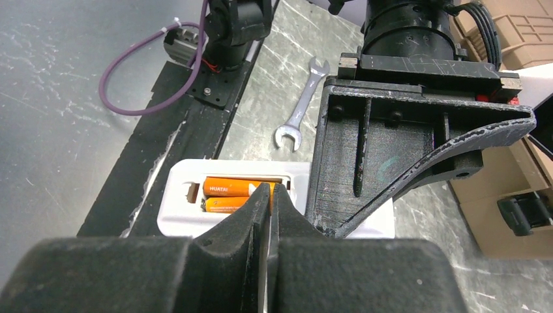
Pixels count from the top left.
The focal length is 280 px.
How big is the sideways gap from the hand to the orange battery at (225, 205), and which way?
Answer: Left by 2.6cm.
